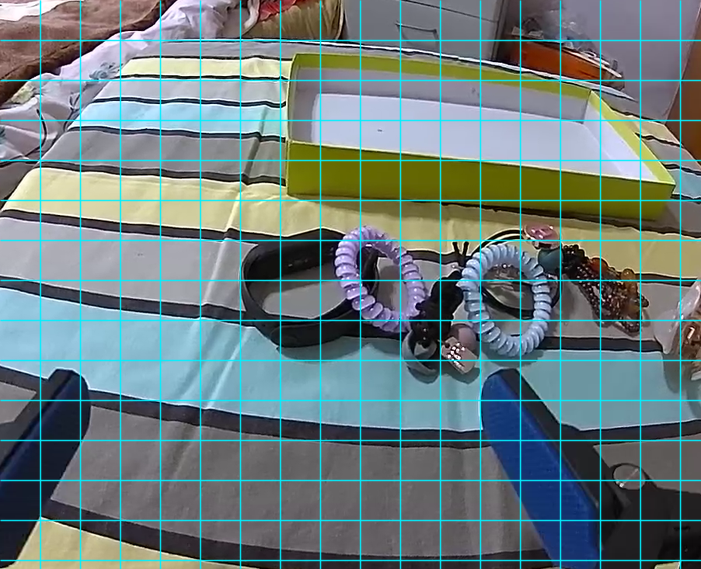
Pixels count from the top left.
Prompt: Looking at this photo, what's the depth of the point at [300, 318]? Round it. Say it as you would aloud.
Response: eight inches

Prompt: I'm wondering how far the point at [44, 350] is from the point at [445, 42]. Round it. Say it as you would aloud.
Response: forty-four inches

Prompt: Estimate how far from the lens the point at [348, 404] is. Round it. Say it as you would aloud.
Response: seven inches

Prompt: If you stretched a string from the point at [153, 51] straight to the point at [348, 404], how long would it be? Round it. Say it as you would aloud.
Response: seventeen inches

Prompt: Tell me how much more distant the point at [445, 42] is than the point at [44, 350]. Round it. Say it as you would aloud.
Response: thirty-four inches

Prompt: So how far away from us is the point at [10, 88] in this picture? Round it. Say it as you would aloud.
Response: seventeen inches

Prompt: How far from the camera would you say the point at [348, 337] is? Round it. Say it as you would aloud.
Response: eight inches

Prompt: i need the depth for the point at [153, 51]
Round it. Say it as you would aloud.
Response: seventeen inches

